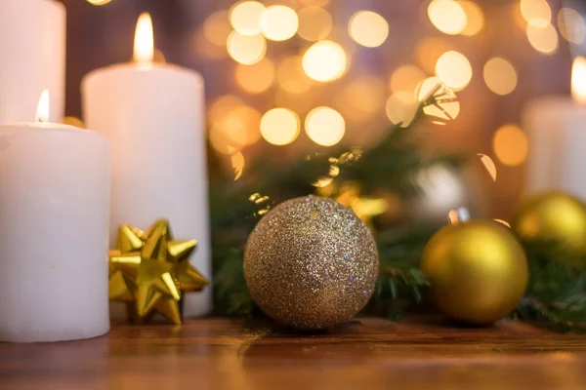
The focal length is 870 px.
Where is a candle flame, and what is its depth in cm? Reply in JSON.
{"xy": [144, 40], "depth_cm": 52.4}
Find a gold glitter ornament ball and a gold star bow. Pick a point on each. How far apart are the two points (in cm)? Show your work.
Gold glitter ornament ball: pixel (311, 263), depth ~ 43.1 cm
Gold star bow: pixel (152, 271), depth ~ 46.5 cm
Offset across the image ~ 8.4 cm
Depth offset = 46.5 - 43.1 = 3.4 cm
Total distance = sqrt(offset across the image**2 + depth offset**2) = sqrt(8.4**2 + 3.4**2) = 9.1 cm
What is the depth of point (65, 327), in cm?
42.5
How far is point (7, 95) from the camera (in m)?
0.468
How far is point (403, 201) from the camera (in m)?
0.659
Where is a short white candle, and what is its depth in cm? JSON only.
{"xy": [155, 149], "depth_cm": 50.2}
